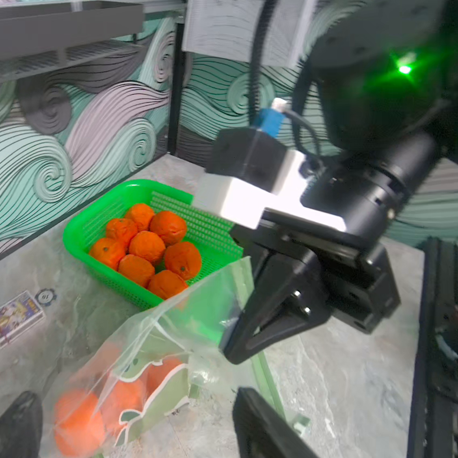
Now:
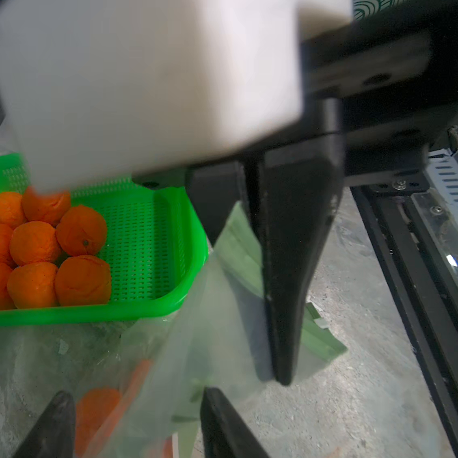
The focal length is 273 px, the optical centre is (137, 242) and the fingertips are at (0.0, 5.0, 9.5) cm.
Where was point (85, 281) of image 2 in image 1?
[172, 290]
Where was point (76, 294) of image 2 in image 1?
[162, 294]
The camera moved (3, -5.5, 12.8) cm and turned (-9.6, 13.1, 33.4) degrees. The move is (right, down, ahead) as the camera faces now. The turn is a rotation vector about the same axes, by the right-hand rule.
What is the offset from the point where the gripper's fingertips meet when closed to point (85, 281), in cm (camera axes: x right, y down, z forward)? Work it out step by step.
In image 1: (172, 290)
Lens distortion: small
With the camera's turn undone = (172, 290) rotated by (9.6, -13.1, -33.4) degrees = (120, 237)
Parallax in y = 237 − 281 = -44 px
Pixels from centre = 237 − 242 = -5 px
Depth = (focal length × move down − pixels from centre × move ahead) / parallax = (273 × (-5.5) − (-5) × 12.8) / (-44) = (-1501.5 − (-64)) / (-44) = -1437.5 / (-44) = 32.7 cm
Right of the camera ≈ -6.2 cm
Down from the camera ≈ 4.3 cm
From the fingertips = (right, down, depth) − fingertips = (-6.2, 4.3, 32.7) − (0.0, 5.0, 9.5) = (-6.2, -0.7, 23.2) cm
Would closing now pinch that exact spot? no
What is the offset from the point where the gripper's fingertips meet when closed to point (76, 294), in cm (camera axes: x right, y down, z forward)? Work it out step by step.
In image 1: (162, 294)
Lens distortion: small
With the camera's turn undone = (162, 294) rotated by (9.6, -13.1, -33.4) degrees = (114, 246)
Parallax in y = 246 − 294 = -48 px
Pixels from centre = 246 − 242 = 4 px
Depth = (focal length × move down − pixels from centre × move ahead) / parallax = (273 × (-5.5) − 4 × 12.8) / (-48) = (-1501.5 − 51.2) / (-48) = -1552.7 / (-48) = 32.3 cm
Right of the camera ≈ -7.2 cm
Down from the camera ≈ 5.7 cm
From the fingertips = (right, down, depth) − fingertips = (-7.2, 5.7, 32.3) − (0.0, 5.0, 9.5) = (-7.2, 0.7, 22.8) cm
Would closing now pinch that exact spot? no
